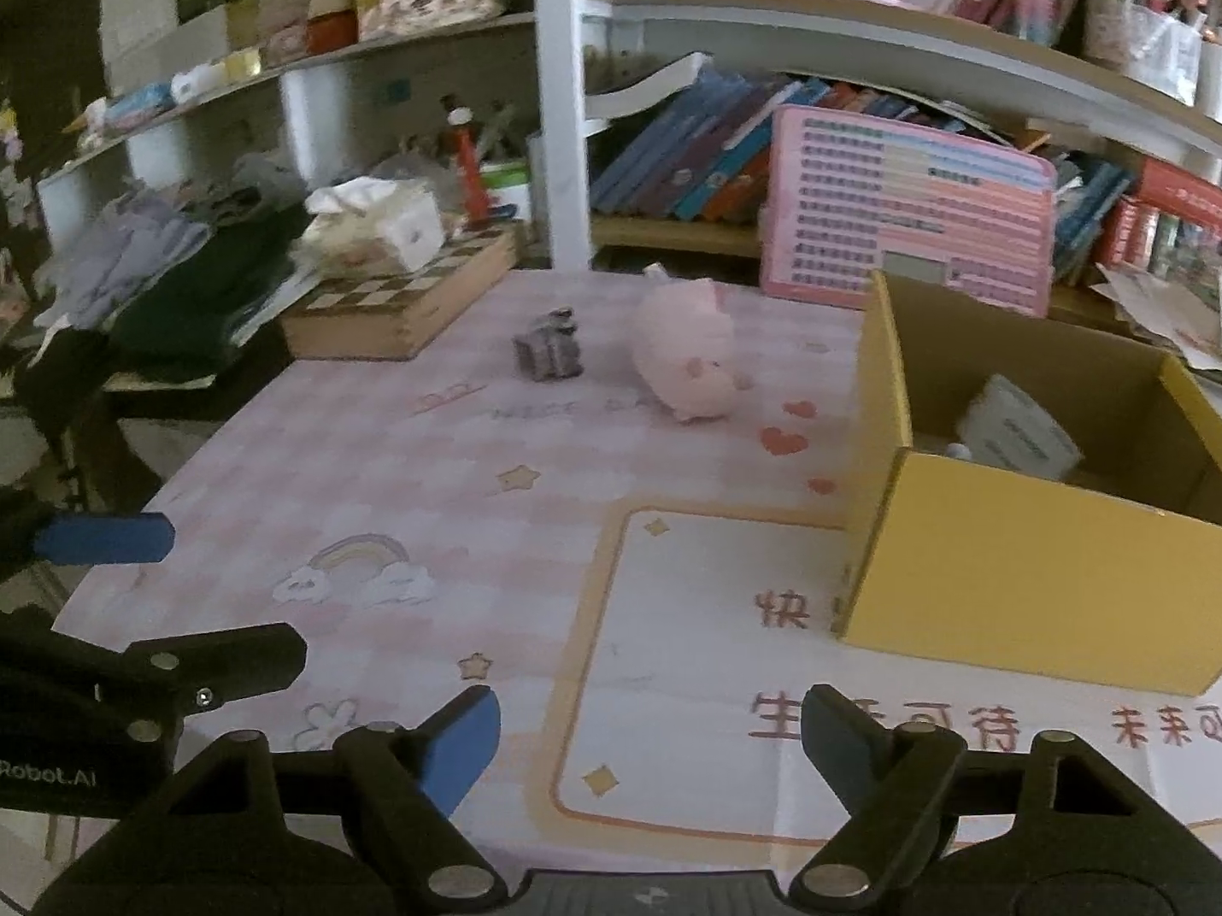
Q1. Which way, left or right in the camera's view, would the pink plush pig move if kicked on the side turned away from the grey-white packet seen at column 1019, row 429?
A1. right

Q2. To get rid of the part of the yellow cardboard box seen at column 1062, row 574 with a single half-width crop, which side should I cut away, left or right?
A2. right

Q3. To move the grey-white packet seen at column 1019, row 429 away from the middle of the image, do I slide it right or left?
A3. right

